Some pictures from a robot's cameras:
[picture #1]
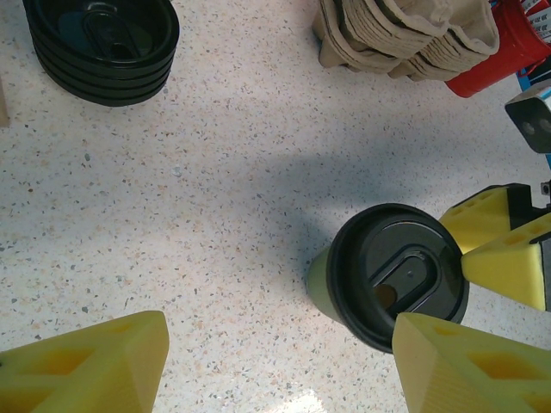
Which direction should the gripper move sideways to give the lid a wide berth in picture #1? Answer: Left
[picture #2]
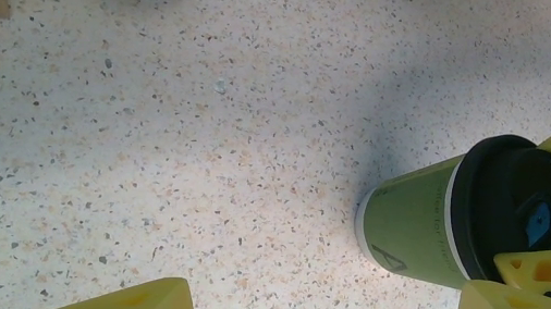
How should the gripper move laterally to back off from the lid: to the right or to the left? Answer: Left
